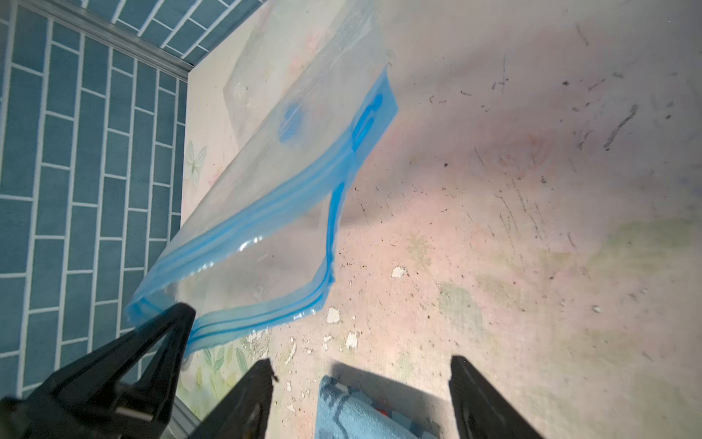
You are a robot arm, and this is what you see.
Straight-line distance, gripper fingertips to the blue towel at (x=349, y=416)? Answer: Around 18.0 cm
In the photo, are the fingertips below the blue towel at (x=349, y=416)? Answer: No
